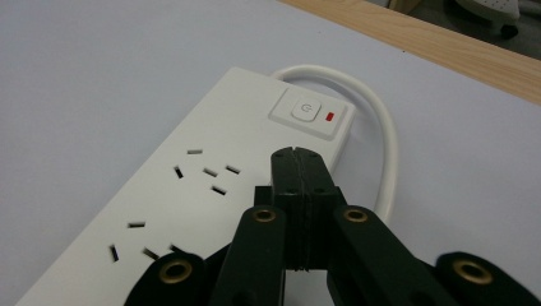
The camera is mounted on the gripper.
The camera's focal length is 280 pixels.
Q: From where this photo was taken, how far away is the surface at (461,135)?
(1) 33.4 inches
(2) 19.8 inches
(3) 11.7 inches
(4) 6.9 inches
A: 4
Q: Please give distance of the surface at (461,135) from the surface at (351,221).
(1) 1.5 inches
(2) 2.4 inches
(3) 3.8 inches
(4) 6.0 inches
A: 4
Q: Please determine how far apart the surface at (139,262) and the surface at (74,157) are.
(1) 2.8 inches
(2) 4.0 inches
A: 2
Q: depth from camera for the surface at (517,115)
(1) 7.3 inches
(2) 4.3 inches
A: 1
